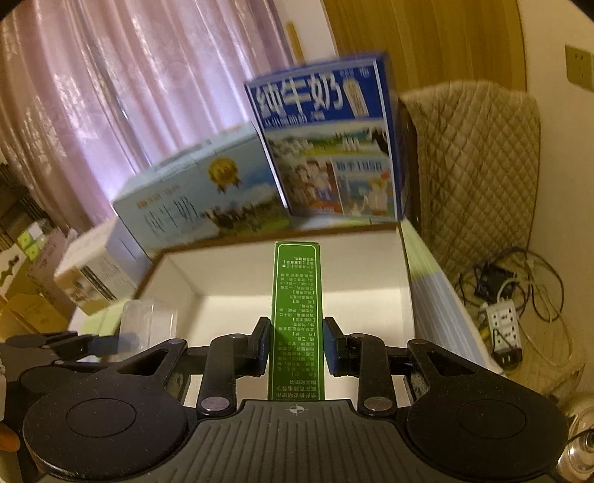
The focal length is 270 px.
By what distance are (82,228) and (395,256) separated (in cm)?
186.4

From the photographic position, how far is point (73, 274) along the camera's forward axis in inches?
17.49

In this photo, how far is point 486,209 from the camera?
1.856ft

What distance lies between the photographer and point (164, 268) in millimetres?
395

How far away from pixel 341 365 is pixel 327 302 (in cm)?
29.4

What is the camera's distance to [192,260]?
0.398 meters

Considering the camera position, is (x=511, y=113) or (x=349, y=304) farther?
(x=511, y=113)

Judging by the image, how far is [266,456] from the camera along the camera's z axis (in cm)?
4.2

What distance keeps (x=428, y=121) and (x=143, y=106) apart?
127.6cm

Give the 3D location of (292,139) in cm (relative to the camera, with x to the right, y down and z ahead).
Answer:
(-0.7, -19.6, 43.3)

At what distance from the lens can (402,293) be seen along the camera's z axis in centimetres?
33.1

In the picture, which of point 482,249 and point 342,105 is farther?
point 482,249

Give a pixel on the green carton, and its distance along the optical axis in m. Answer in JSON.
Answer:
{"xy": [297, 316], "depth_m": 0.142}

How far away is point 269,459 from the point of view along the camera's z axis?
4.2cm

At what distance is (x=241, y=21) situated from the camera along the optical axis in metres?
0.865

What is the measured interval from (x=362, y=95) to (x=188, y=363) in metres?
0.380

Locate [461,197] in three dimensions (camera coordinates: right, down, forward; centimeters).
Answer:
(36.1, -13.2, 52.4)

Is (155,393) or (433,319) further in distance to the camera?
(433,319)
